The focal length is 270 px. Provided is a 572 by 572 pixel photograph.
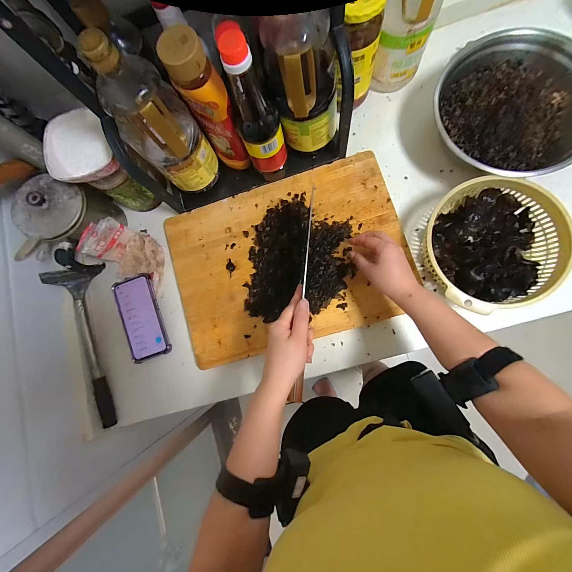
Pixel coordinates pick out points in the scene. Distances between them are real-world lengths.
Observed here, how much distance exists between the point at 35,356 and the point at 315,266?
510mm

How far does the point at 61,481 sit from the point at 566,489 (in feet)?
2.178

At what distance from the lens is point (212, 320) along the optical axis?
1.674 feet

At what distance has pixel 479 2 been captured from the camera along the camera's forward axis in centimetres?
50.7

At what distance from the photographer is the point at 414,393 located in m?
0.546

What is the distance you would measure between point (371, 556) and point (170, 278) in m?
0.518

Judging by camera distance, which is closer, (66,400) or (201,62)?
(201,62)

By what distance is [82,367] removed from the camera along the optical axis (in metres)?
0.519

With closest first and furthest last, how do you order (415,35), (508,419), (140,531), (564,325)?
1. (508,419)
2. (415,35)
3. (140,531)
4. (564,325)

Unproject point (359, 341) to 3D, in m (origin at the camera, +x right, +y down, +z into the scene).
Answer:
(0.134, 0.102, 0.486)

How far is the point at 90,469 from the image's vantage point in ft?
1.610

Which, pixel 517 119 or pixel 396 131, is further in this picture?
pixel 396 131

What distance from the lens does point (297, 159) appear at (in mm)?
510

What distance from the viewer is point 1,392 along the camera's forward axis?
1.342ft

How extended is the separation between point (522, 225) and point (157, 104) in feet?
1.925

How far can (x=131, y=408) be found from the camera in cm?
54.4

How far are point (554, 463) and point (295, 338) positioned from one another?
0.262m

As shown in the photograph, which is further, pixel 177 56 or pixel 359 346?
pixel 359 346

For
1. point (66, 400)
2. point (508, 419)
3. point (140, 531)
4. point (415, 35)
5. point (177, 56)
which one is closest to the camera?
point (508, 419)

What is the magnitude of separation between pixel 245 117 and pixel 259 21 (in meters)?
0.100

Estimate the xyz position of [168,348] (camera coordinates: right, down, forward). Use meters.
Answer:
(-0.234, 0.125, 0.533)

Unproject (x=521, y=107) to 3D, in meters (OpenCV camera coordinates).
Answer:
(0.373, -0.283, 0.424)

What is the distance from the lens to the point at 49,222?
448mm
